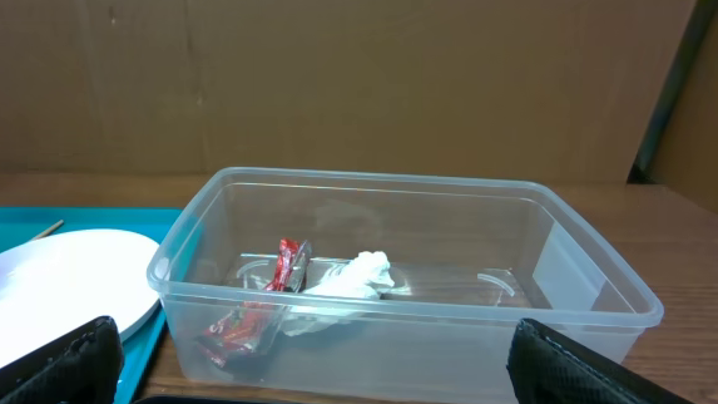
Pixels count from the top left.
How far is the red printed snack wrapper located at (x=237, y=338) from the end of the gripper fingers? Give it in centimetres. Round it. Say it as you would aloud.
Nineteen centimetres

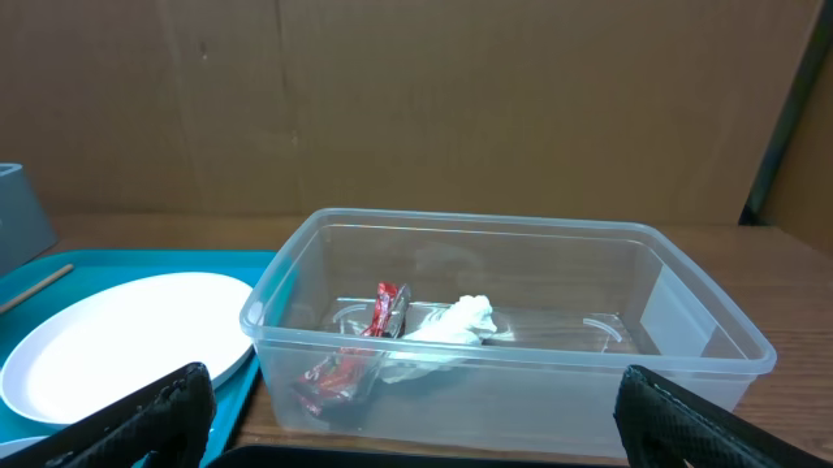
How far is the red printed snack wrapper located at (x=336, y=382) from the end of the gripper fingers? Give it in centimetres. Round it. Say it as you would aloud.
Nineteen centimetres

